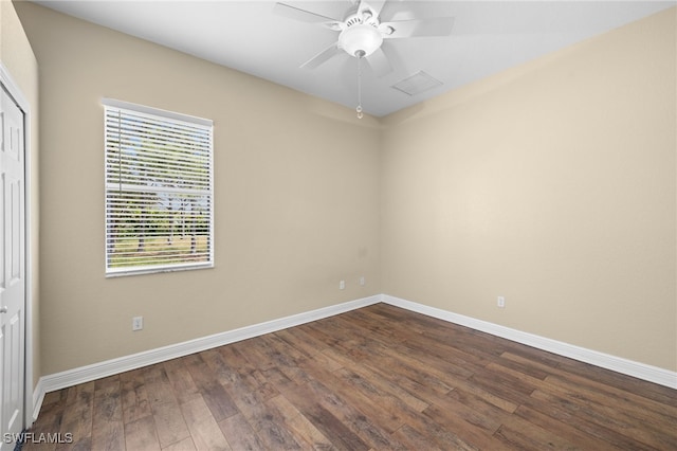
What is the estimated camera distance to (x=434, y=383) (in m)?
2.40

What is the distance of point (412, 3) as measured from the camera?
2.20 metres

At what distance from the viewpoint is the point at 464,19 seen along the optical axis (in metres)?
2.41

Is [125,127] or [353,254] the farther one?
[353,254]

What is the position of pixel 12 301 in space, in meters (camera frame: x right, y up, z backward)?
(-1.88, -0.44, -1.67)

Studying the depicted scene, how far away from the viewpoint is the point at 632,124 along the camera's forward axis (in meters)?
2.52

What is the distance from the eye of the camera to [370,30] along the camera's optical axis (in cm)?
200

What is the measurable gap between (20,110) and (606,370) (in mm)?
4948

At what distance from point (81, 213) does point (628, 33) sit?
16.1 feet

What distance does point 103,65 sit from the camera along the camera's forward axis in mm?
2488

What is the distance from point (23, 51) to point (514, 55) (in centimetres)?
400

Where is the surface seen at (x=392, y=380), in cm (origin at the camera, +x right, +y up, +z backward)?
(46, -131, -245)

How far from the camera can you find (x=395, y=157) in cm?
455

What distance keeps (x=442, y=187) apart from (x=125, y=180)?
357 cm

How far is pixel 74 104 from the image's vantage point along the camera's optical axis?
2.37 metres

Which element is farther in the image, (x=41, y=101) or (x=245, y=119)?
(x=245, y=119)

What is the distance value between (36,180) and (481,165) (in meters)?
4.23

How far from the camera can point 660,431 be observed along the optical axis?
6.14 ft

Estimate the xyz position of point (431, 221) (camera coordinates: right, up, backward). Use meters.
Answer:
(1.30, 0.05, -4.07)

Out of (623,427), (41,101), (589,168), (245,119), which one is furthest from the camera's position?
(245,119)

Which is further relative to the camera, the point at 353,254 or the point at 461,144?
the point at 353,254

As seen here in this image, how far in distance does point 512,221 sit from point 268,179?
9.39ft

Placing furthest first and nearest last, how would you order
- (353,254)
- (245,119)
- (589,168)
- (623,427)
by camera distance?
(353,254), (245,119), (589,168), (623,427)
